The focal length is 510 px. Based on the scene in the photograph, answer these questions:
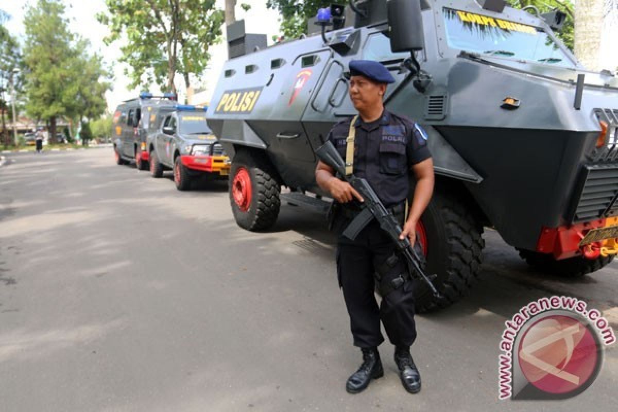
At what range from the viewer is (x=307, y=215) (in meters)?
7.81

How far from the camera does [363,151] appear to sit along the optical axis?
104 inches

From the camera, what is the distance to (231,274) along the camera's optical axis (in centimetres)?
485

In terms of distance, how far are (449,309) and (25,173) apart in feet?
52.1

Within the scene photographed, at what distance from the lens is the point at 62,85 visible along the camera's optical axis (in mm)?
43844

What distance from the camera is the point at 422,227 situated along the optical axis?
3.54 meters

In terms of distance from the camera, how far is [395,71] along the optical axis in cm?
382

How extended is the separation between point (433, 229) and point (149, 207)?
6286mm

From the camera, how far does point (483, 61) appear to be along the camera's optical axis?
338 centimetres

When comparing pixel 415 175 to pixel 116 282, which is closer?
pixel 415 175

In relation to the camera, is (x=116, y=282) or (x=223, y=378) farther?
(x=116, y=282)

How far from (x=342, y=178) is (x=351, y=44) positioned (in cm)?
215

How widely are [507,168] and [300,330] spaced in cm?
174

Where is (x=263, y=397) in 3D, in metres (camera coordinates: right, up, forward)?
(-0.24, -1.02, 2.72)

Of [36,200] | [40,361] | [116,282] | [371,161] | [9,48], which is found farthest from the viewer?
[9,48]

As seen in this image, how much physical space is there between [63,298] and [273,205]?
107 inches

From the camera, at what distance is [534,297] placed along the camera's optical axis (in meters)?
4.16

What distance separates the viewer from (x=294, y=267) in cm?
507

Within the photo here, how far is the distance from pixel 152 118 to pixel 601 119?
13164 millimetres

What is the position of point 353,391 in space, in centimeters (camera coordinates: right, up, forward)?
(24, -100, 274)

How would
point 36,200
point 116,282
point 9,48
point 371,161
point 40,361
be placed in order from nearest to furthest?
1. point 371,161
2. point 40,361
3. point 116,282
4. point 36,200
5. point 9,48

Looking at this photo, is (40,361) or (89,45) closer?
(40,361)

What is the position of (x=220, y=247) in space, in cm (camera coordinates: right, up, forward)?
(-101, -48, 584)
